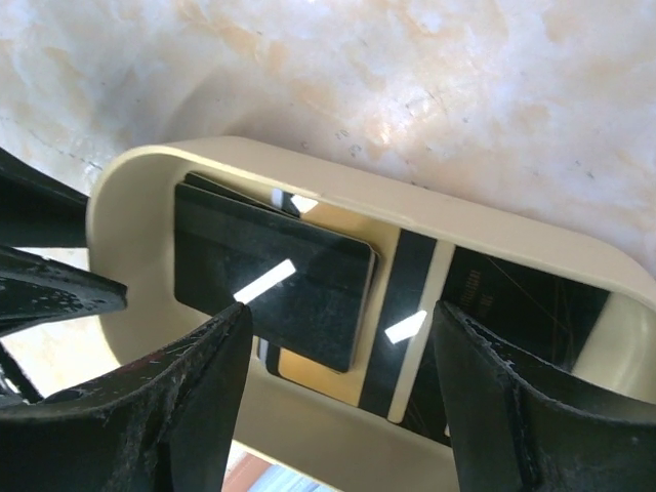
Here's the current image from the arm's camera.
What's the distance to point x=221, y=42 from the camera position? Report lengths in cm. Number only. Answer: 16.0
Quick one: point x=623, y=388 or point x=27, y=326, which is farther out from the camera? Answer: point x=27, y=326
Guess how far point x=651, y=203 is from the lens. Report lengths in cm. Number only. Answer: 12.3
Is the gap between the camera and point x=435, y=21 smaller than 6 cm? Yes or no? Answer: no
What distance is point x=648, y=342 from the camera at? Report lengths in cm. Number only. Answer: 12.4
